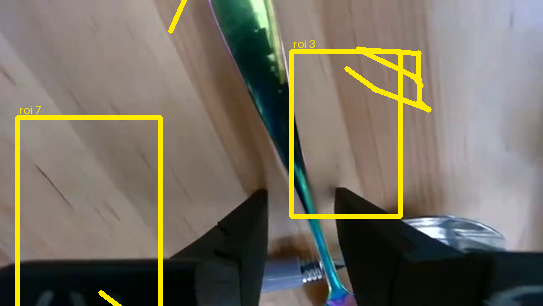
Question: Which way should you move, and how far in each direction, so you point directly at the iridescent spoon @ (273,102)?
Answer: left 11 mm; up 40 mm

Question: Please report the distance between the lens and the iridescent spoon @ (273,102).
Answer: 88 mm

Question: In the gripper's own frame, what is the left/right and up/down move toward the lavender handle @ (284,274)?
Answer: left 7 mm; down 41 mm

